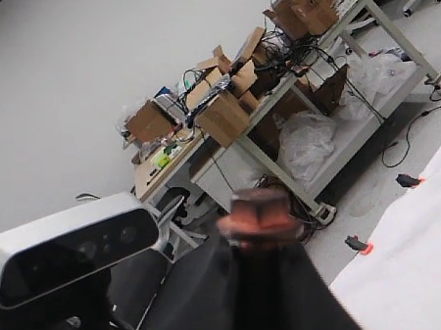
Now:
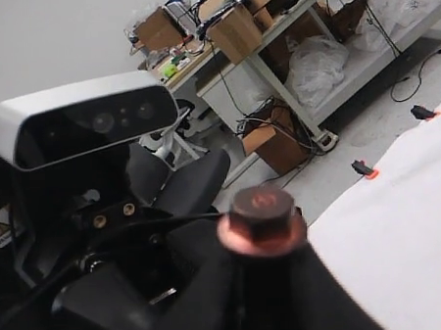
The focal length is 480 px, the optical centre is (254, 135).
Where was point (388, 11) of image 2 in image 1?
[367, 81]
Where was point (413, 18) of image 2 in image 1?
[391, 85]
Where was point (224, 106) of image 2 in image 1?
[219, 189]
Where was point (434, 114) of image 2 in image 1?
[419, 180]
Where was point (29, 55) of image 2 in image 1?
[23, 160]
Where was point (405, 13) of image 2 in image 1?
[383, 81]
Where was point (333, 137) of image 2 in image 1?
[331, 209]
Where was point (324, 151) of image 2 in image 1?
[324, 224]
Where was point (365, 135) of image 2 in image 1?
[362, 204]
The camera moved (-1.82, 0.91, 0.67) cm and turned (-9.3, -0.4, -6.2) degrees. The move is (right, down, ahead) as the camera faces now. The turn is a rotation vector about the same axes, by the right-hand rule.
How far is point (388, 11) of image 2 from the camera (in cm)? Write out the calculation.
Same point in image 1: (367, 81)
Lens distortion: small
Corrected for the turn = (367, 81) rotated by (9.3, 0.4, 6.2) degrees = (384, 13)
Parallax in x = 384 − 388 = -4 px, too small to triangulate
Depth ≈ 272.2 cm
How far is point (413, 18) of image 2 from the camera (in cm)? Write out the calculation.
Same point in image 1: (391, 85)
Lens distortion: small
Corrected for the turn = (391, 85) rotated by (9.3, 0.4, 6.2) degrees = (408, 20)
Parallax in x = 408 − 413 = -5 px, too small to triangulate
Depth ≈ 256.1 cm
